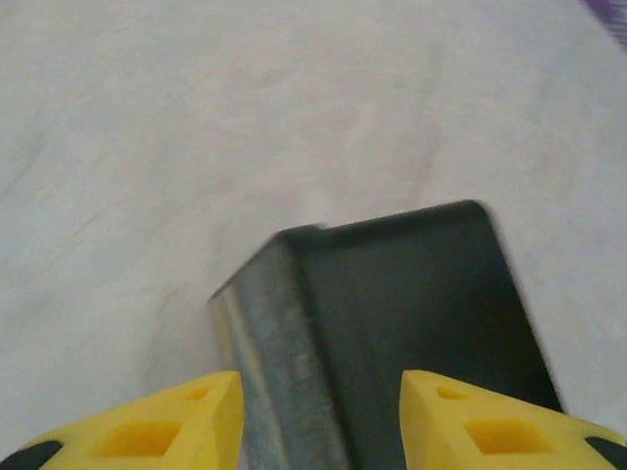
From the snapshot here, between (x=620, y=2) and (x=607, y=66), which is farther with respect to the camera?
(x=620, y=2)

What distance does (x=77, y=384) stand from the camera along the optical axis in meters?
0.261

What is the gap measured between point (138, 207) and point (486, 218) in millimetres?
227

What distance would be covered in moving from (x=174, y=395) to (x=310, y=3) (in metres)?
0.393

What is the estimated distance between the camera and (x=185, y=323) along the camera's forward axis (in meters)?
0.288

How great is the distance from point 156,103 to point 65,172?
3.16 inches

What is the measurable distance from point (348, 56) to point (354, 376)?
32.7 centimetres

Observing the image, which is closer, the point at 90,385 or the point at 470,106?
the point at 90,385

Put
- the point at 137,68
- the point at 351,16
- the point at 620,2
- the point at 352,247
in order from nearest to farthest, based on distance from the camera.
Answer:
the point at 352,247, the point at 137,68, the point at 351,16, the point at 620,2

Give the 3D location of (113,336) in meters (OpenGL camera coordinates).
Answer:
(-0.124, -0.063, -0.273)

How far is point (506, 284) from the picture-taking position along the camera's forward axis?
0.526 ft

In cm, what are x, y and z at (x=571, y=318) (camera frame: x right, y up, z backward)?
(23.3, -7.5, -39.2)

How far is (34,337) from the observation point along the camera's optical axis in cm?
26.0

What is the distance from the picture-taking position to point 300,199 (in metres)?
0.337

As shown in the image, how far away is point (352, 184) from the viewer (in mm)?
355

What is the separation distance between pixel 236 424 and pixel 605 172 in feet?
1.647

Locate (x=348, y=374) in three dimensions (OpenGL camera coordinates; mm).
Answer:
(11, -42, -132)

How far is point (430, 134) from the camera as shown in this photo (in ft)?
1.295

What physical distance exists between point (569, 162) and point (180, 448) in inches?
19.11

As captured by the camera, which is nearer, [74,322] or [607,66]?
[74,322]

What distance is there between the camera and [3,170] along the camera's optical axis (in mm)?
277

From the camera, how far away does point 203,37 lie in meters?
0.347

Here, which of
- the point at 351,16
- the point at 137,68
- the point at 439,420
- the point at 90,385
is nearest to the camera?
the point at 439,420
